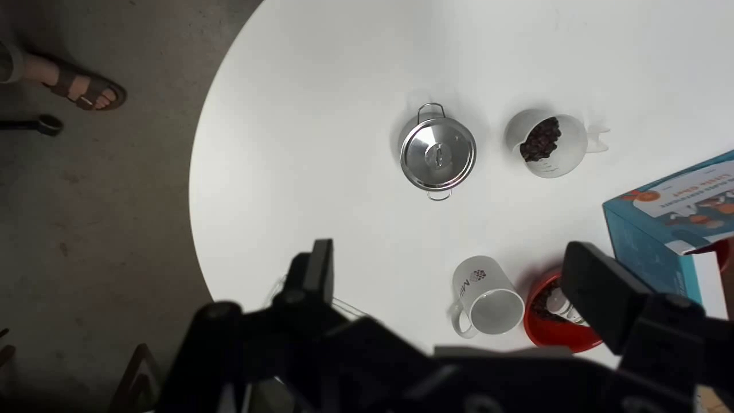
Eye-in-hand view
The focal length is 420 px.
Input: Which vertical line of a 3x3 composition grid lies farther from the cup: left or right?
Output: left
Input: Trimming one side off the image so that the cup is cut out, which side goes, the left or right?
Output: right
